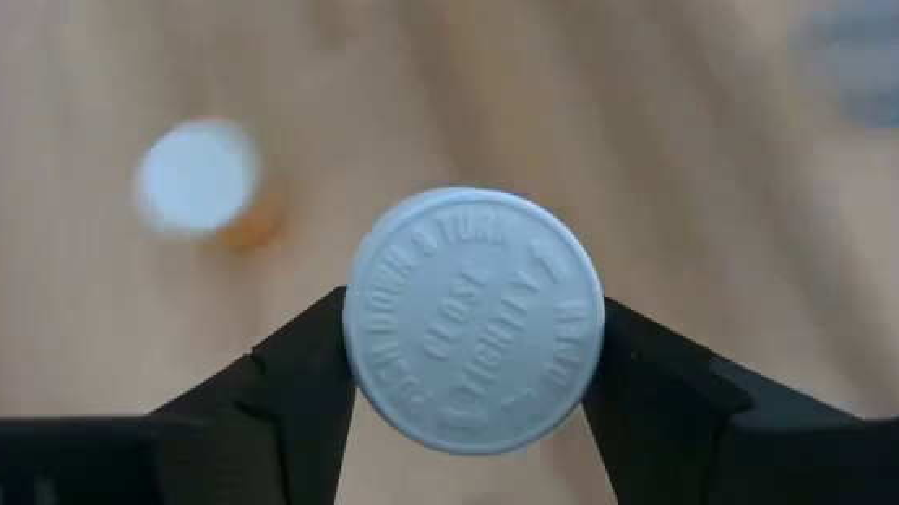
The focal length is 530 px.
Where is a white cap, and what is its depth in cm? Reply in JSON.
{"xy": [476, 294], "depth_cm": 8.6}
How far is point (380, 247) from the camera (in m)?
0.086
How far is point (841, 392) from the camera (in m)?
0.266
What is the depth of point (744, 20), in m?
0.306
